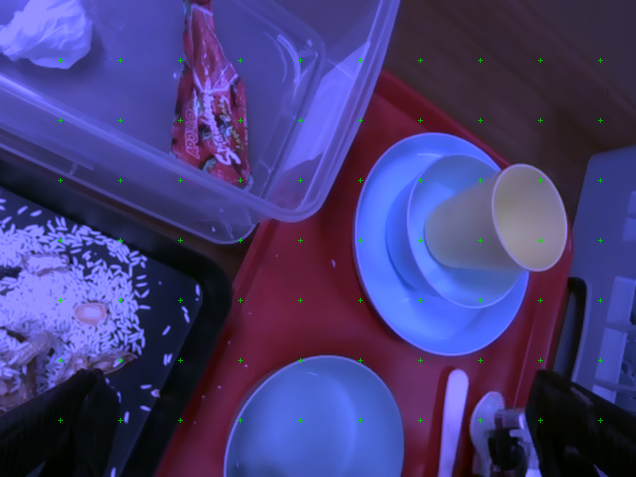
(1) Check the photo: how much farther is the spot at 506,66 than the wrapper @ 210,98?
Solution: roughly 15.8 cm
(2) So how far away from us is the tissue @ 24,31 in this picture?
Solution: roughly 24.0 cm
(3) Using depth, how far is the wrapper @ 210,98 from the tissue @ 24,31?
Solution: roughly 10.8 cm
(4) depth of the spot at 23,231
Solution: roughly 25.3 cm
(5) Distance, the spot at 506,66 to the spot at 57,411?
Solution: roughly 50.0 cm
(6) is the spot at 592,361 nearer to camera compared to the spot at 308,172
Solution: no
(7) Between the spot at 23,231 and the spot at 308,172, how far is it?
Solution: roughly 17.1 cm
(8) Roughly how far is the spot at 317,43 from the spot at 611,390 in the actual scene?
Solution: roughly 38.0 cm
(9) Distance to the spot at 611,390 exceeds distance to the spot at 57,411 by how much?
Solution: roughly 28.4 cm
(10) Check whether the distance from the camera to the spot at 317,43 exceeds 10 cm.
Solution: yes
